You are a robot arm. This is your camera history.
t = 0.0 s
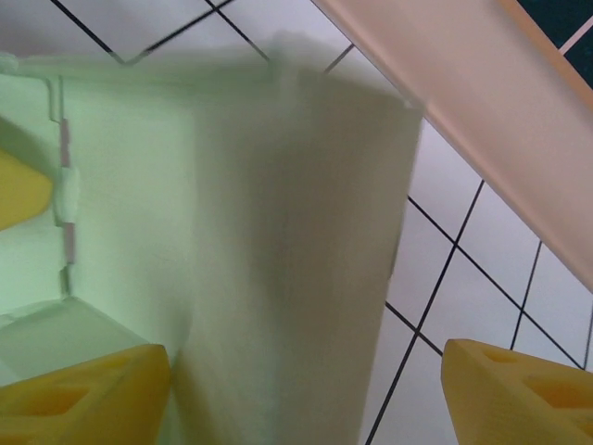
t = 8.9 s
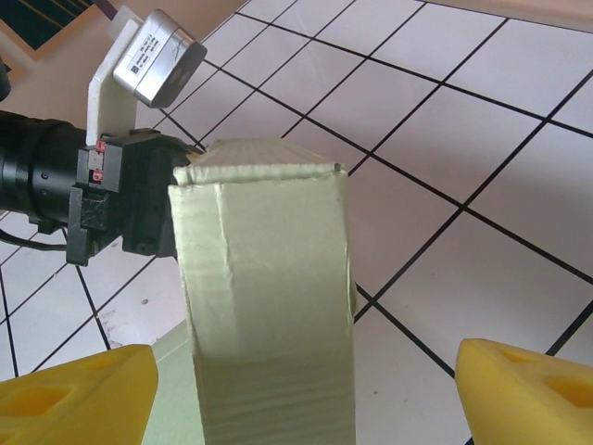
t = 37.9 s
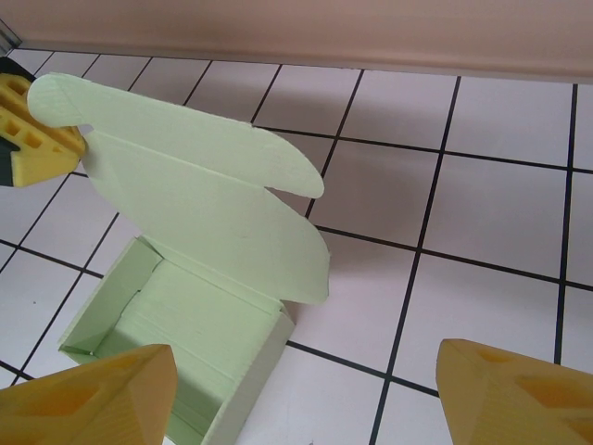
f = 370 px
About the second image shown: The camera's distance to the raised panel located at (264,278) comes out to 8.4 cm.
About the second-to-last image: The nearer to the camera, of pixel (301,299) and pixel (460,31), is pixel (301,299).
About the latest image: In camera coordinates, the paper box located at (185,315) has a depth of 31.2 cm.
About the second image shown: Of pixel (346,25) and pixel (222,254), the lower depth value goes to pixel (222,254).
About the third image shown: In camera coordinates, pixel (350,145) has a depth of 35.7 cm.
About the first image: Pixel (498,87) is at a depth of 35.3 cm.
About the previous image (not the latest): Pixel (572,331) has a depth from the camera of 21.4 cm.
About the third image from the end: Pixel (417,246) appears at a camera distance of 32.5 cm.
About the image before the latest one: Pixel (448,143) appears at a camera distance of 31.3 cm.
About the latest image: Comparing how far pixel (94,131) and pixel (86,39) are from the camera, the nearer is pixel (94,131).
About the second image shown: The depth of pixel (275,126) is 41.1 cm.
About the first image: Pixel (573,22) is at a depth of 29.3 cm.
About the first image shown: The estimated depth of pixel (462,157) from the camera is 39.3 cm.
